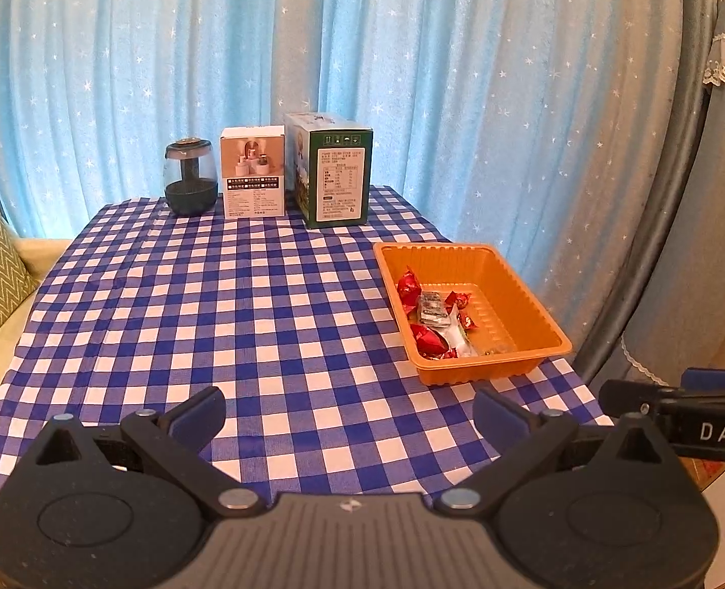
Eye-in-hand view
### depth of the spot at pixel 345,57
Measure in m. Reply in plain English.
That's 0.879m.

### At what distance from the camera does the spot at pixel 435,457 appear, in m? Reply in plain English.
0.359m from the camera.

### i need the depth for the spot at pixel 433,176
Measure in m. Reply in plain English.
Around 1.070m.

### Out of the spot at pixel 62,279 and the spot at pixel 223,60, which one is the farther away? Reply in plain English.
I'd go with the spot at pixel 223,60.

